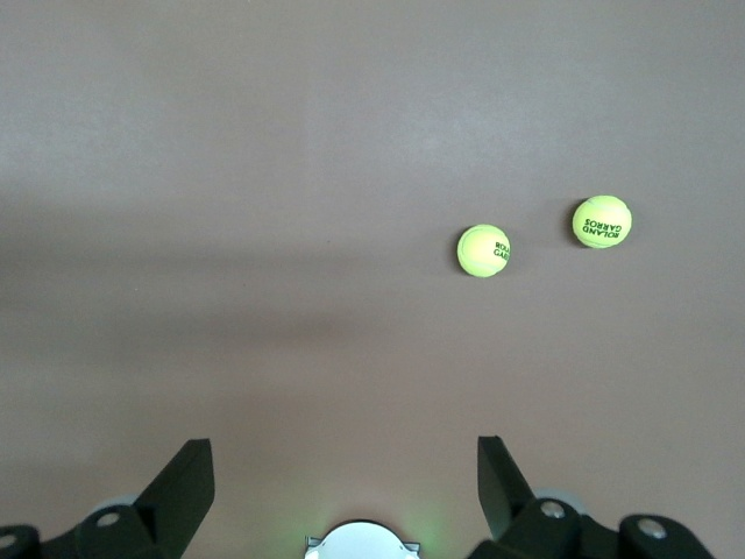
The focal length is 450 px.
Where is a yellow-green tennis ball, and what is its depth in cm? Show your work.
Position in the image: (484, 243)
Endpoints: (458, 251), (509, 251)
Span in pixels = 509 - 458 = 51 px
Physical span ≈ 6.4 cm
Distance = focal length × physical span / span in pixels = 450 × 6.4 / 51 = 56.5 cm
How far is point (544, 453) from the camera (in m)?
0.69
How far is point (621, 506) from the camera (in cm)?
70.6
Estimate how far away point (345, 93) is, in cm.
58.8
